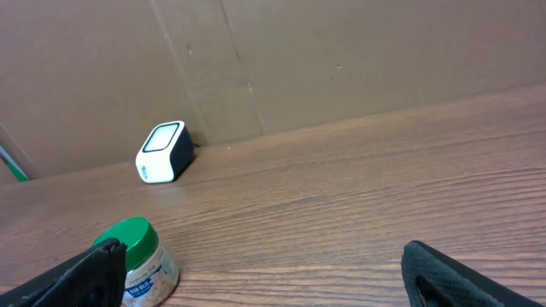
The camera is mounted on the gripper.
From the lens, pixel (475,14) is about 47.4 centimeters away.
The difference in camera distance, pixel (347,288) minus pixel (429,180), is -10.0 centimeters.
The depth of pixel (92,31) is 60.5 centimeters.
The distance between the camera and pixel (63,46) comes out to 63.9 centimeters.
